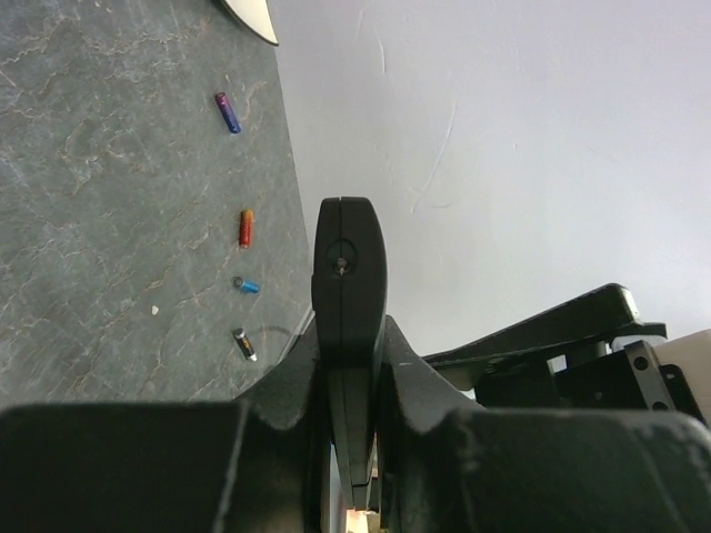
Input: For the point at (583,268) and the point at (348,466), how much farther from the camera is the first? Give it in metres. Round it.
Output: About 0.66 meters.
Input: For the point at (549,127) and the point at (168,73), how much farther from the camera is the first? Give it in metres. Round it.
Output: About 0.37 meters.
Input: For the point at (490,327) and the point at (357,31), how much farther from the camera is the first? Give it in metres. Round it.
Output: About 0.13 meters.
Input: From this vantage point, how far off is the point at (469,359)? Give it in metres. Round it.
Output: About 0.20 meters.
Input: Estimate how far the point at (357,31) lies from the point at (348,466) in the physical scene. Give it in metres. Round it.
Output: About 0.71 meters.
